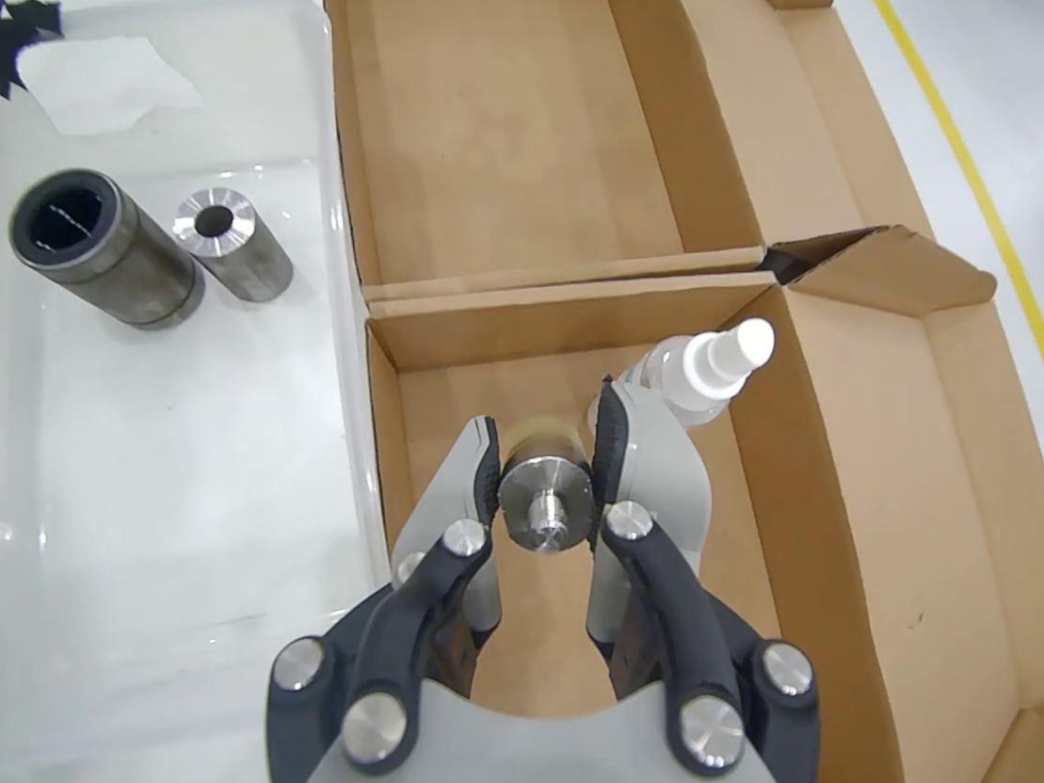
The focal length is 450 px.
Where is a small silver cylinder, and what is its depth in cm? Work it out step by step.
Pixel: (216, 225)
Endpoints: (210, 271), (259, 218)
Size in pixels = √((259 - 210)² + (271 - 218)²) = 72 px
True size ≈ 3.6 cm
Distance = focal length × true size / size in pixels = 450 × 3.6 / 72 = 22.5 cm
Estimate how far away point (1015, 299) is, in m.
1.269
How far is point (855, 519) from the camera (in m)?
0.223
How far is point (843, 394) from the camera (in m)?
0.246
